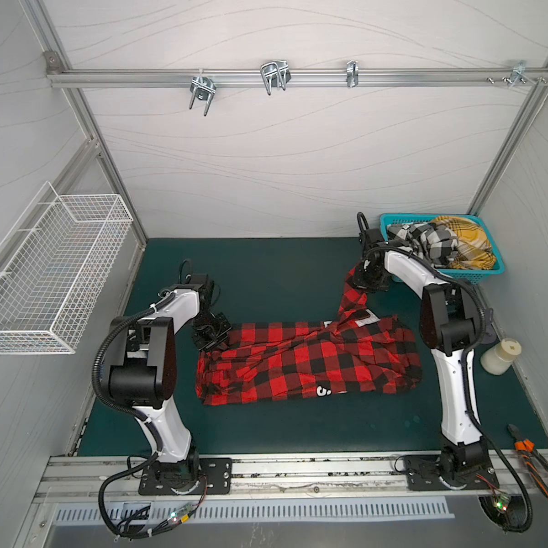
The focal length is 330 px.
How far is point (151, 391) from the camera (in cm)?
49.2
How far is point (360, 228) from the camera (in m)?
0.929
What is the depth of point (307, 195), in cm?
114.4
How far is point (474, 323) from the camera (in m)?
0.642
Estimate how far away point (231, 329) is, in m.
0.854
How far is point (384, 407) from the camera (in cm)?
86.1
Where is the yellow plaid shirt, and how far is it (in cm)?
(474, 251), 106.9 cm
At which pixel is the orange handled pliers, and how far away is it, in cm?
(520, 443), 78.3 cm
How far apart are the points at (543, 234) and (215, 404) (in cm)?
96.6
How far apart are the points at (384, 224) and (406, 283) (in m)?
0.453
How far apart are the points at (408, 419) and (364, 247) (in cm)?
45.4
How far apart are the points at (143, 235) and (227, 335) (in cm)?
61.5
